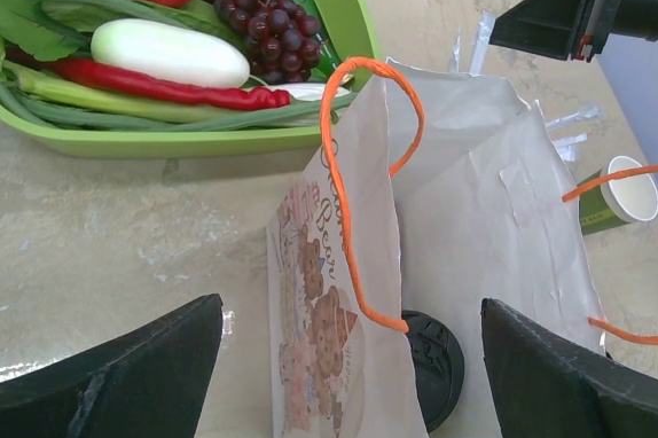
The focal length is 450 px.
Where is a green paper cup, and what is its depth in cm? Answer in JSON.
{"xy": [615, 204], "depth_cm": 53.8}
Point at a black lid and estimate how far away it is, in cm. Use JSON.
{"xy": [433, 345], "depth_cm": 33.3}
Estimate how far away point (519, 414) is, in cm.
10.9
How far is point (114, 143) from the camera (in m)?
0.355
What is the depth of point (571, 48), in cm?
36.9
